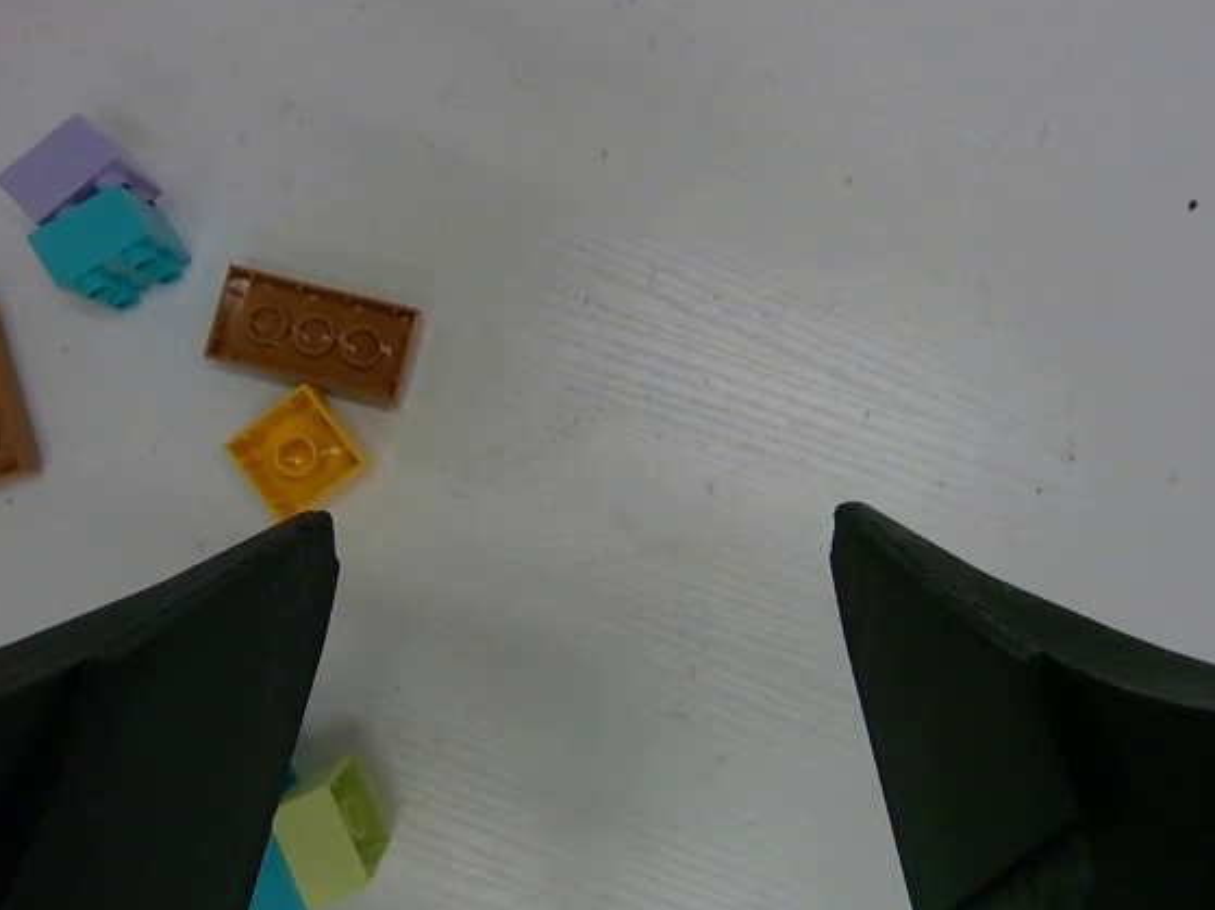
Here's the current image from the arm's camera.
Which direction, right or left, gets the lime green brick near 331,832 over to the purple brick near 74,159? left
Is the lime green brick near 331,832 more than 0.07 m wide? No
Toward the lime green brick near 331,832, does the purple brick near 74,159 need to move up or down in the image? down
